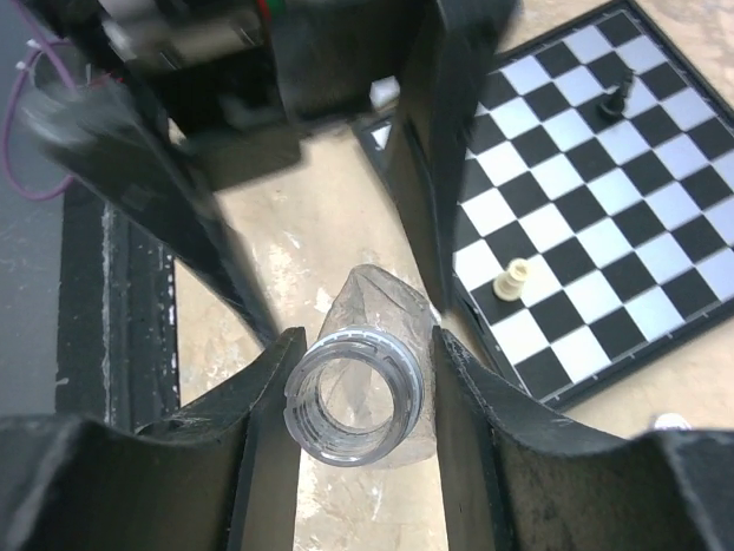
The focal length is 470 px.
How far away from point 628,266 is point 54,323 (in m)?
0.52

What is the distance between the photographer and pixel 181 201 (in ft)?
0.43

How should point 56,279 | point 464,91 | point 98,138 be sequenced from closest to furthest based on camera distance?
point 98,138, point 464,91, point 56,279

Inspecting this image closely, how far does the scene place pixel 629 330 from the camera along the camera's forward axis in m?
0.37

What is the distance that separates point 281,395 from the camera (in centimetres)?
10.2

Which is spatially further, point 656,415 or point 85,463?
point 656,415

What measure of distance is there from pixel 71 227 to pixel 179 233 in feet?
1.34

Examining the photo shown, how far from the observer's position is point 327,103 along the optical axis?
15.3 centimetres

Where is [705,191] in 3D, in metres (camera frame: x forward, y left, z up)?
(0.400, -0.298, 0.074)

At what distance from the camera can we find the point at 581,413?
1.238ft

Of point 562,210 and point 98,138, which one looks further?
point 562,210

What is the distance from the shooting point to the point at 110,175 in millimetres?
115

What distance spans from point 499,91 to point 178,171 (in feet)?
1.30

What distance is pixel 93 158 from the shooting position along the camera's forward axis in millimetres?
110

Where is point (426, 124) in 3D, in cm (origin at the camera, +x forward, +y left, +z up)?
(14.3, -1.8, 4.6)

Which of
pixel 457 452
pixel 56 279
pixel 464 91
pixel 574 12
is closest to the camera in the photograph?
pixel 457 452

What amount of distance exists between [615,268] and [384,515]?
280 millimetres

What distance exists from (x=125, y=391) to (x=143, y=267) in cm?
11.7

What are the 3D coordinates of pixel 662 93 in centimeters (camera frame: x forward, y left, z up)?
(43.0, -27.9, 17.1)

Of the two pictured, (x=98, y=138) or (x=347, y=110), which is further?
(x=347, y=110)

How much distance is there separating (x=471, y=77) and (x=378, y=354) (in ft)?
0.27

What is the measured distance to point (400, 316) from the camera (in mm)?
141

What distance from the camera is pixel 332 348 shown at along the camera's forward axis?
0.386 ft
